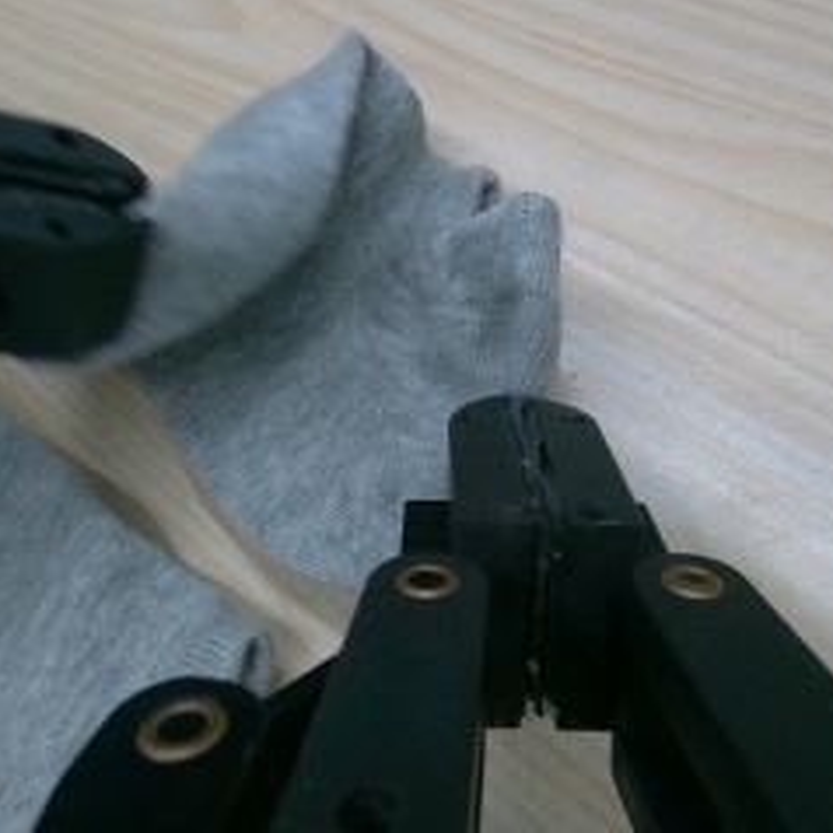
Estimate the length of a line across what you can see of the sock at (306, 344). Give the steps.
True size ≈ 7.2 cm
Endpoints: (198, 468), (458, 170)
Size in pixels = √((458 - 198)² + (468 - 170)²) = 395 px
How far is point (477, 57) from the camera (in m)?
0.176
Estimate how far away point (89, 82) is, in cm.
19.6
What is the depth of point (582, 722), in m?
0.075
